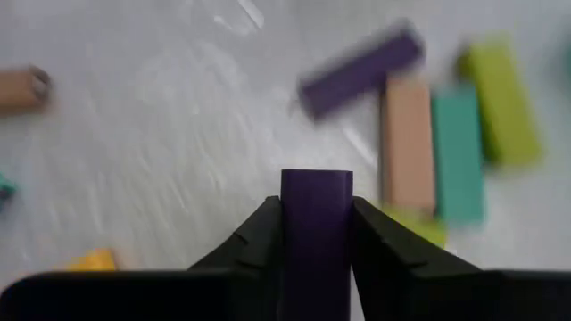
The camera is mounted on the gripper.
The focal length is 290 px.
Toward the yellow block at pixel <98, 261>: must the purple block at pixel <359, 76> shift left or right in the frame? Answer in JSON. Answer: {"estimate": "left"}
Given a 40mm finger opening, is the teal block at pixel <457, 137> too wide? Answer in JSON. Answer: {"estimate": false}
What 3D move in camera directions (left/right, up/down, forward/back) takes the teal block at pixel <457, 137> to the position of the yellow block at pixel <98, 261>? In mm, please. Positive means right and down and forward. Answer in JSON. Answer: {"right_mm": -195, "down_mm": 68, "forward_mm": 4}
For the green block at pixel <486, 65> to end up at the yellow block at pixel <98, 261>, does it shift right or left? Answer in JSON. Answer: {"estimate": "left"}
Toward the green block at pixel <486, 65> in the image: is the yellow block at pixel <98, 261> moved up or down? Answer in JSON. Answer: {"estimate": "up"}
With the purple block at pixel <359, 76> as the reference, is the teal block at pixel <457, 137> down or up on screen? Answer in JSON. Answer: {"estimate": "down"}
